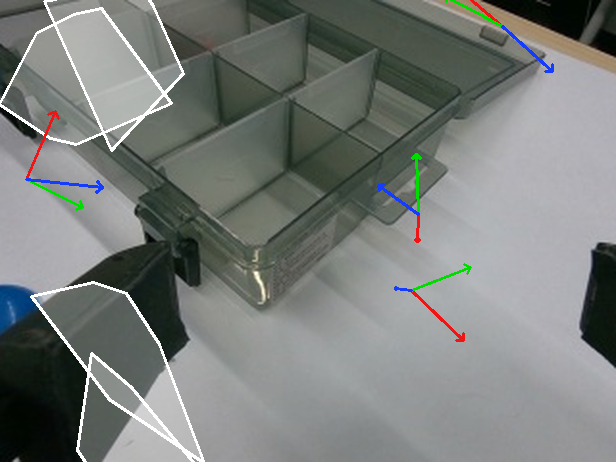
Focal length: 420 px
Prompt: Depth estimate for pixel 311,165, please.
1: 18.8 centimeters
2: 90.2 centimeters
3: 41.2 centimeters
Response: 1

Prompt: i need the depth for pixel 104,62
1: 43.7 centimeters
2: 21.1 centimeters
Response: 2

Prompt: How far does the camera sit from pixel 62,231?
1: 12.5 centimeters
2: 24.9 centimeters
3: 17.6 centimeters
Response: 3

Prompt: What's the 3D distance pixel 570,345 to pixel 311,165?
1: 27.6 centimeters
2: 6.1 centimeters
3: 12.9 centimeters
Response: 3

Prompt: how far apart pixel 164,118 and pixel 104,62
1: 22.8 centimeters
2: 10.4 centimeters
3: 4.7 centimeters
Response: 3

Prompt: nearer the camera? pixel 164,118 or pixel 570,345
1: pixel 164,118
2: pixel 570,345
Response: 2

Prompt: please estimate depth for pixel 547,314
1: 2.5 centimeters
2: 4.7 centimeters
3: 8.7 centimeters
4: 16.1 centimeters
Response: 4

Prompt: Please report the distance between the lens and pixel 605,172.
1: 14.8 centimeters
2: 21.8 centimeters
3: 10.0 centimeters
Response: 2

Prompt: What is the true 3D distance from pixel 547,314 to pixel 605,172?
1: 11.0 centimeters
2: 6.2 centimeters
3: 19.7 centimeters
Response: 1

